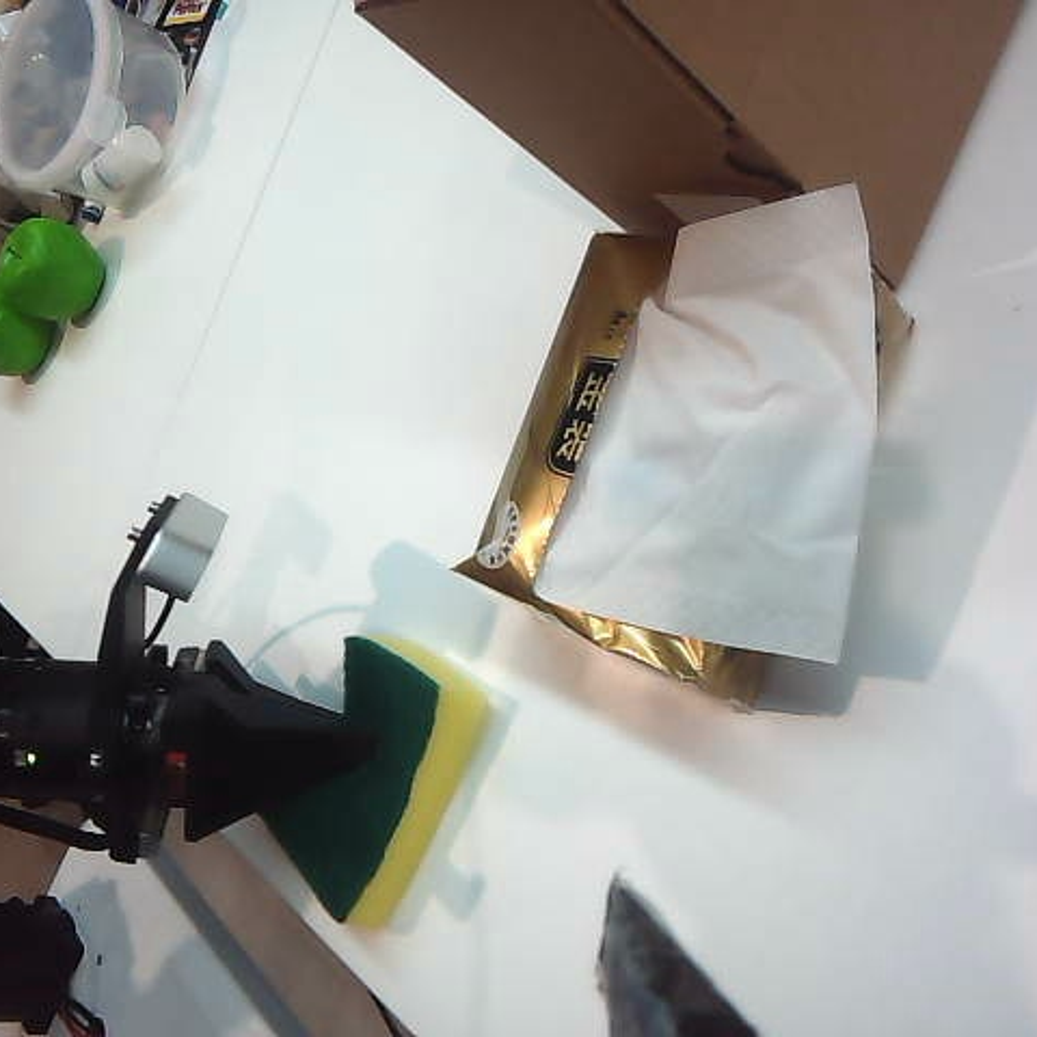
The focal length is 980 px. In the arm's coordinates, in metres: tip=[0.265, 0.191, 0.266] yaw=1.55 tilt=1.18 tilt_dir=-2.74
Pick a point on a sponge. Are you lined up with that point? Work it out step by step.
Sponge: at (411, 780)
Where the gripper would land, going straight down: (1015, 975)
Error right in the picture ≈ -0.199 m
Error up in the picture ≈ 0.071 m
Picture right, in the arm's axes = (cos(yaw), sin(yaw)) = (cos(1.55), sin(1.55)) = (0.021, 1.000)
Picture up, in the arm's axes = (-sin(yaw), cos(yaw)) = (-1.000, 0.021)
Move = error right × picture right + error up × picture up = -0.199 × (0.021, 1.000) + 0.071 × (-1.000, 0.021) = (-0.075, -0.198) m
New position = tip + move = (0.265, 0.191) + (-0.075, -0.198) = (0.190, -0.007) m
Distance to move = √((-0.075)² + (-0.198)²) = 0.212 m
Lined up (within 0.02 m)? 0.212 ≥ 0.02, so no
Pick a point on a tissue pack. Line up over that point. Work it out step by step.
Tissue pack: at (694, 476)
Where the gripper would land, going straight down: (1015, 975)
Error right in the picture ≈ -0.037 m
Error up in the picture ≈ 0.131 m
Picture right, in the arm's axes = (cos(yaw), sin(yaw)) = (cos(1.55), sin(1.55)) = (0.021, 1.000)
Picture up, in the arm's axes = (-sin(yaw), cos(yaw)) = (-1.000, 0.021)
Move = error right × picture right + error up × picture up = -0.037 × (0.021, 1.000) + 0.131 × (-1.000, 0.021) = (-0.132, -0.034) m
New position = tip + move = (0.265, 0.191) + (-0.132, -0.034) = (0.133, 0.157) m
Distance to move = √((-0.132)² + (-0.034)²) = 0.136 m
Lined up before moving (within 0.02 m)? 0.136 ≥ 0.02, so no
